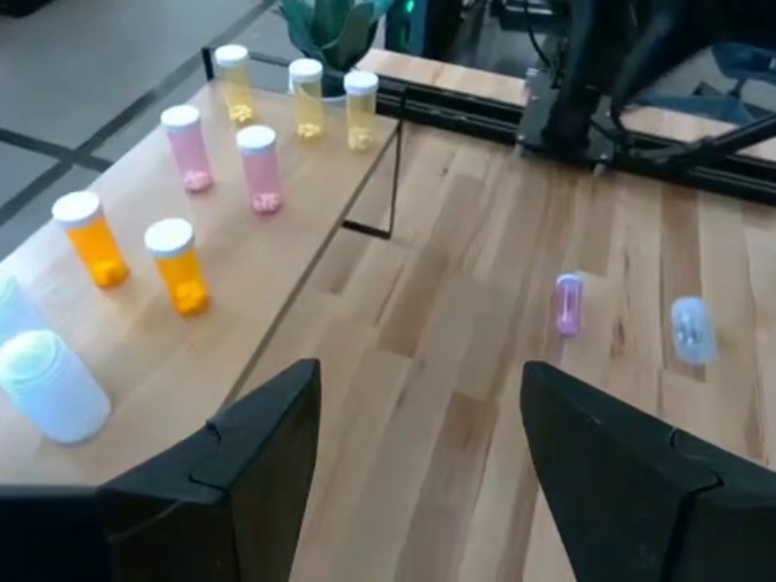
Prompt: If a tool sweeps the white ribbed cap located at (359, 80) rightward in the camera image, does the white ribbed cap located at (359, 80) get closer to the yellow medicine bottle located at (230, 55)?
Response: no

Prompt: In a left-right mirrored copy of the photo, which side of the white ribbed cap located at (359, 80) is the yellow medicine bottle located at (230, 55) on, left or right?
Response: right

